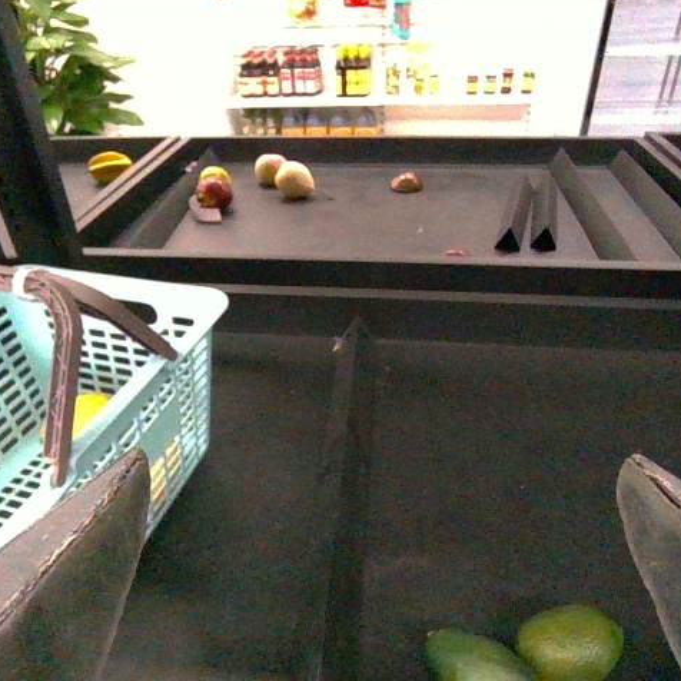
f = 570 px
gripper-frame in-plane end effector move to the lemon at pixel (570, 644): Right 15.9 cm, down 32.0 cm
the lemon at pixel (570, 644) ahead of fingertips along the approach axis: 16.8 cm
